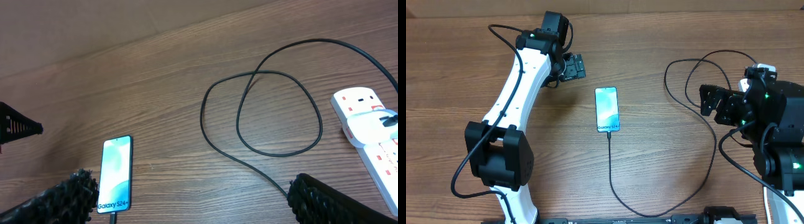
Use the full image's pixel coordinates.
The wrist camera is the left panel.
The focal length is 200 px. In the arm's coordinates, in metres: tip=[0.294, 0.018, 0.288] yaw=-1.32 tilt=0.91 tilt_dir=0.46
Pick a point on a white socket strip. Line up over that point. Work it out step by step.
White socket strip: at (367, 118)
Spot straight below the gripper: (240, 202)
Offset right in the image ≈ 0.203 m
Offset up in the image ≈ 0.115 m
Image right, in the arm's axes = (cos(yaw), sin(yaw)) = (cos(-1.32), sin(-1.32)) = (0.248, -0.969)
Image up, in the arm's axes = (-sin(yaw), cos(yaw)) = (0.969, 0.248)
Move = offset right · image right + offset up · image up = 0.203 · (0.248, -0.969) + 0.115 · (0.969, 0.248) = (0.162, -0.168) m
Goal = tip + move = (0.294, 0.018) + (0.162, -0.168) = (0.456, -0.150) m
Distance to move = √(0.162² + (-0.168)²) = 0.233 m
Lined up before the move (within 0.02 m)? 0.233 ≥ 0.02, so no
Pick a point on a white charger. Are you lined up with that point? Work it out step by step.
White charger: at (379, 121)
Spot straight below the gripper: (240, 202)
Offset right in the image ≈ 0.214 m
Offset up in the image ≈ 0.107 m
Image right, in the arm's axes = (cos(yaw), sin(yaw)) = (cos(-1.32), sin(-1.32)) = (0.248, -0.969)
Image up, in the arm's axes = (-sin(yaw), cos(yaw)) = (0.969, 0.248)
Move = offset right · image right + offset up · image up = 0.214 · (0.248, -0.969) + 0.107 · (0.969, 0.248) = (0.157, -0.181) m
Goal = tip + move = (0.294, 0.018) + (0.157, -0.181) = (0.451, -0.163) m
Distance to move = √(0.157² + (-0.181)²) = 0.240 m
Lined up (within 0.02 m)? 0.240 ≥ 0.02, so no
